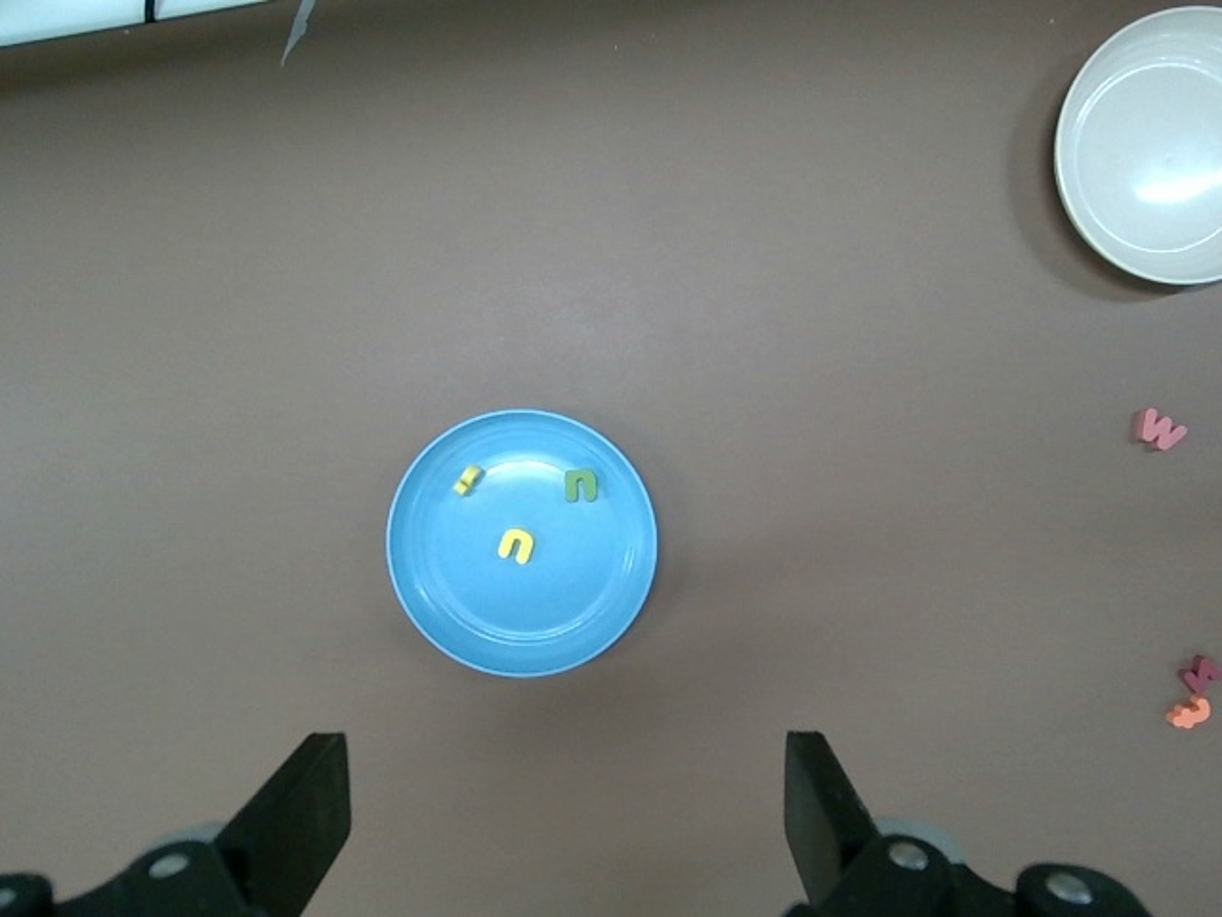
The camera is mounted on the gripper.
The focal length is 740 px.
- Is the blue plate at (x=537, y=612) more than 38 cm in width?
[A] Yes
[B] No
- [B] No
